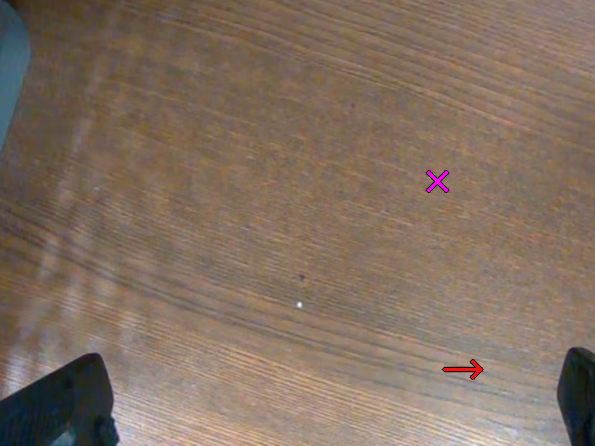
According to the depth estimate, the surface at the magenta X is 10.5 inches from the camera.
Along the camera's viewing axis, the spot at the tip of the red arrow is 10.3 inches out.
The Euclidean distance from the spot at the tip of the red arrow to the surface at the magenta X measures 4.5 inches.
